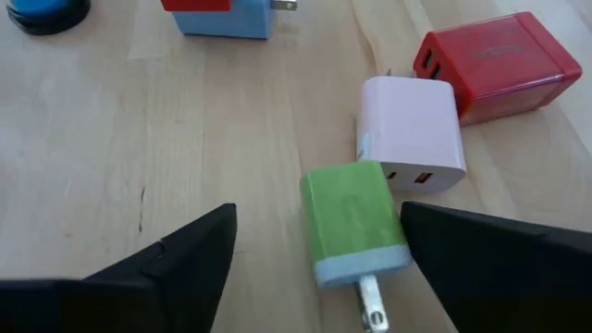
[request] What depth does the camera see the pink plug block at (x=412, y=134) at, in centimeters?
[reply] 12.1 cm.
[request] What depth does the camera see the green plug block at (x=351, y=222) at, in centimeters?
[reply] 10.1 cm.
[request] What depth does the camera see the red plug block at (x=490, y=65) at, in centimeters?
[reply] 13.6 cm.
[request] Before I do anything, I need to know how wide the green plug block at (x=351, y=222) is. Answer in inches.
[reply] 1.2 in.
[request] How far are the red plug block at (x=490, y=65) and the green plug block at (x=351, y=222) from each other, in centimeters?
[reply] 10.2 cm.
